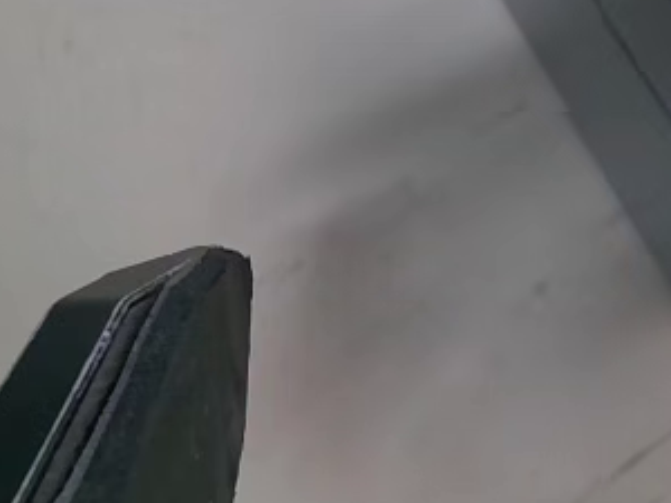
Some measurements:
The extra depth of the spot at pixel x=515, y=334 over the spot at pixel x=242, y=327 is 22 millimetres.
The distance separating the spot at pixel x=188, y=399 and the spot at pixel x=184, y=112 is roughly 88 millimetres.
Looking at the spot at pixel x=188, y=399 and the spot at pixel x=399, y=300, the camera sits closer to the spot at pixel x=188, y=399.
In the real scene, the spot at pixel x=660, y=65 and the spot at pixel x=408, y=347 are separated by 61 millimetres, point to point.
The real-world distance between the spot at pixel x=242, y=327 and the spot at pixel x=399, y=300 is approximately 35 millimetres.
